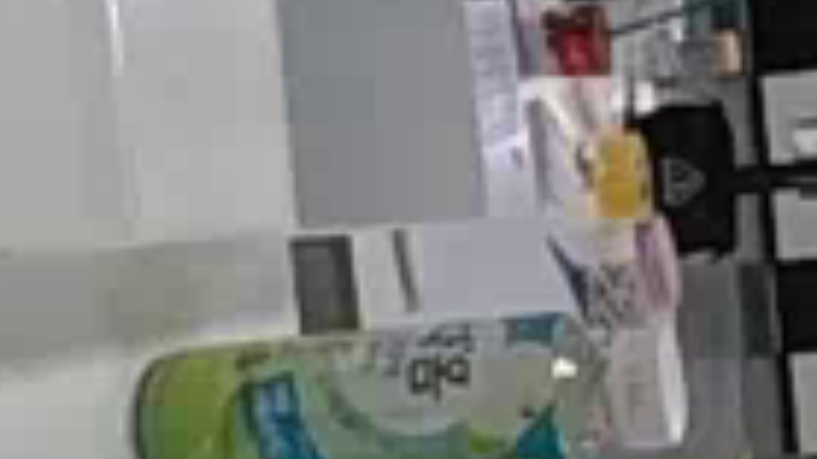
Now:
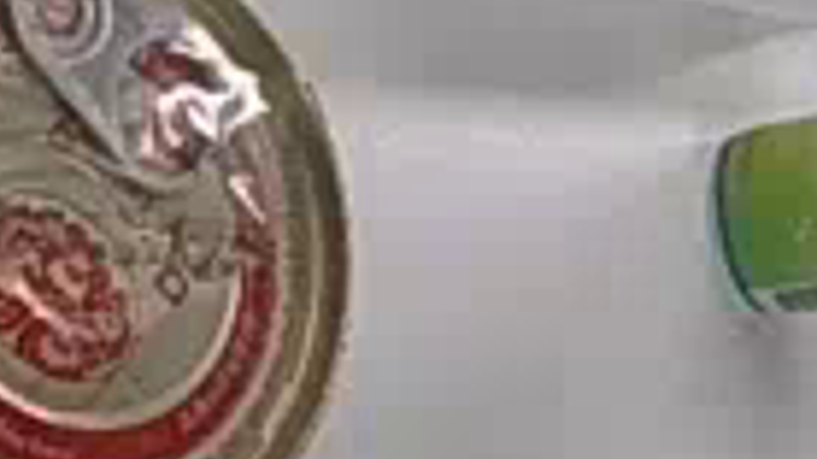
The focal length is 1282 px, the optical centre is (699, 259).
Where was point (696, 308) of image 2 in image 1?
out of view
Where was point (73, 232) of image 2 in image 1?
out of view
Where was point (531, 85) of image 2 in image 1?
out of view
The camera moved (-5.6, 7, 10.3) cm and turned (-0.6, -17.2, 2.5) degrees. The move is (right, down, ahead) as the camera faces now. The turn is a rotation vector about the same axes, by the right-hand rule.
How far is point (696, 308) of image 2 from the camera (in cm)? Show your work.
Same point in image 1: out of view, so can't triangulate
Depth by eye ≈ 33.9 cm
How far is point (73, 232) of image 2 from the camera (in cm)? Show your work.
Same point in image 1: out of view, so can't triangulate
Depth by eye ≈ 13.9 cm
